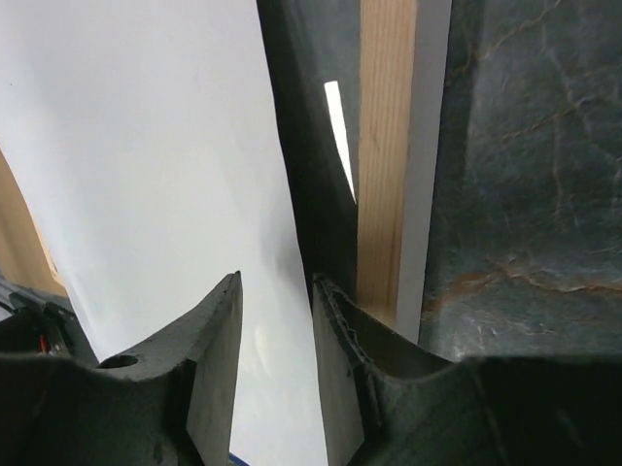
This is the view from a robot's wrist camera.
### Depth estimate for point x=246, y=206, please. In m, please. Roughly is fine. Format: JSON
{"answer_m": 0.19}

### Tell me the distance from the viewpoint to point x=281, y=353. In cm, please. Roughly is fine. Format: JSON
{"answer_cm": 21}

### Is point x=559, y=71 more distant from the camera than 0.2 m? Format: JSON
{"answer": false}

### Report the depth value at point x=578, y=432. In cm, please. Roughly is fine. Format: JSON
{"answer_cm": 3}

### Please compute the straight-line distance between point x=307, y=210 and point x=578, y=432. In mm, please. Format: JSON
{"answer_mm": 140}

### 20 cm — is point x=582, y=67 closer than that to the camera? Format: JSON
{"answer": true}

